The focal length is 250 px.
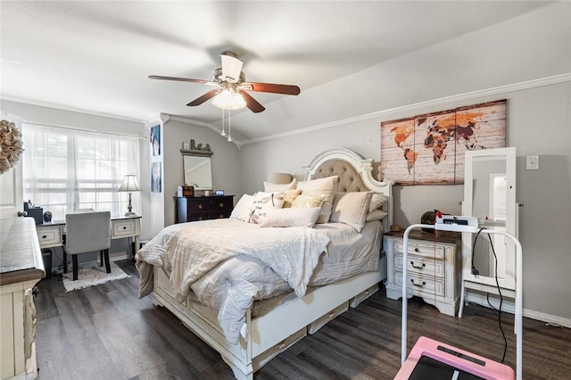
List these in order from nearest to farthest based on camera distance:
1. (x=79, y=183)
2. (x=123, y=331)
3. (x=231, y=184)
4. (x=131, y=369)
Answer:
(x=131, y=369)
(x=123, y=331)
(x=79, y=183)
(x=231, y=184)

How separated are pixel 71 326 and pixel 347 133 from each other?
12.2ft

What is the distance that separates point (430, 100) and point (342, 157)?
1222 mm

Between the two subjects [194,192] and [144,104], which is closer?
[144,104]

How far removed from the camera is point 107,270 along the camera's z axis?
3566 millimetres

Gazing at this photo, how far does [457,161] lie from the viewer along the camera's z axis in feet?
8.93

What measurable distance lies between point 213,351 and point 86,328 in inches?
48.5

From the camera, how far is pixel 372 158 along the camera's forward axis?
11.1 feet

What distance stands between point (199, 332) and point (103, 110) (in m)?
3.76

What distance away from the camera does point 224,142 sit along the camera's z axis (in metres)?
5.07

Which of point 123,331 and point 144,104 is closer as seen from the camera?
point 123,331

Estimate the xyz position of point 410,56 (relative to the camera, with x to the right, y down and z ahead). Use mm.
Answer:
(1176, -1251, 2385)

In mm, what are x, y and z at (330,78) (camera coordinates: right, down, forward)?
(519, -1291, 2932)

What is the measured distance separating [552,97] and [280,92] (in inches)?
94.9

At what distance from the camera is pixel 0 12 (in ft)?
5.80

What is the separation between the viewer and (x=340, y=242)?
7.55 ft

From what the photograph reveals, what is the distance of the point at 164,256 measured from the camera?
2.25 m

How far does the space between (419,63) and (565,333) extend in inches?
103

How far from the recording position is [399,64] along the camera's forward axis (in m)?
2.52

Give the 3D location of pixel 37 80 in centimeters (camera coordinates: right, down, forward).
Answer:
(-283, -125, 290)

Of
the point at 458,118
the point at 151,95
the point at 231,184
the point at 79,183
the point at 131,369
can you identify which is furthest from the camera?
the point at 231,184

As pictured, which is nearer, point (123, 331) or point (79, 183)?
point (123, 331)

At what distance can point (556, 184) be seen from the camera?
2225mm
